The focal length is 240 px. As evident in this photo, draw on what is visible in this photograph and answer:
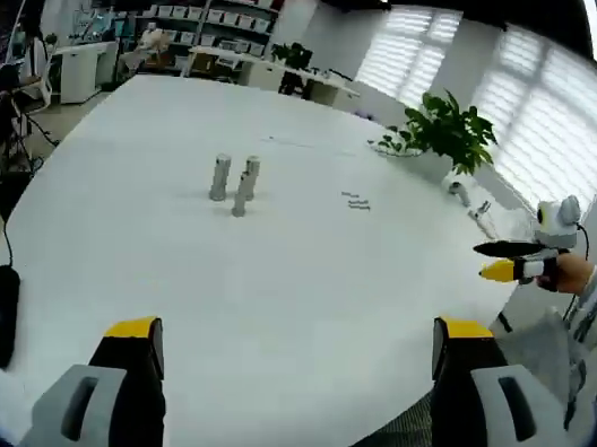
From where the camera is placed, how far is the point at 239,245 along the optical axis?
31.4 centimetres

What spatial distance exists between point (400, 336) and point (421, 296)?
9.3 centimetres

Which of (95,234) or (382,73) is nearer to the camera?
(95,234)

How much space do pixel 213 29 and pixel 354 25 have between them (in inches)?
107.54

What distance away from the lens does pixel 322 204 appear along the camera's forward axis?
469 millimetres

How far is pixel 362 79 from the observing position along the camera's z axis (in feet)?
10.485

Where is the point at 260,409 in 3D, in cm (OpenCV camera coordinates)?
(-3.0, 15.5, 15.4)

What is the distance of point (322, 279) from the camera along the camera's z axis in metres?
0.303

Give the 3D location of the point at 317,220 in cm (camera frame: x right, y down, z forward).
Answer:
(3.2, -0.5, 41.5)

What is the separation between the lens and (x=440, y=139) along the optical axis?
28.58 inches

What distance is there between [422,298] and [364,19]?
4515 mm

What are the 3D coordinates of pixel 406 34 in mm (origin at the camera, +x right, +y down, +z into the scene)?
(1502, -2574, 2263)

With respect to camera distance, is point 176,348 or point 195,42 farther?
point 195,42

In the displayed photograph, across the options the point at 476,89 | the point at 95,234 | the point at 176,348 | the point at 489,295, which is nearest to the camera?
the point at 176,348

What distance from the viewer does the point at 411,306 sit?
29.3 centimetres

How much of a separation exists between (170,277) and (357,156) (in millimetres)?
786

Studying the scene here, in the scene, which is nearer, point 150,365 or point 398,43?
point 150,365

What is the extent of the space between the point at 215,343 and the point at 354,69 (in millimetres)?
4231

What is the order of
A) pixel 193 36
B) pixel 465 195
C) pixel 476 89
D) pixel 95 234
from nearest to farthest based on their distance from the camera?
pixel 95 234
pixel 465 195
pixel 476 89
pixel 193 36

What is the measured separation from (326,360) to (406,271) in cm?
21.8

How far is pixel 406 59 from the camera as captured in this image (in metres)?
2.394

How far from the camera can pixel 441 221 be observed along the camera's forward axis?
1.868 feet

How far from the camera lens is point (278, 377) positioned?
184 mm
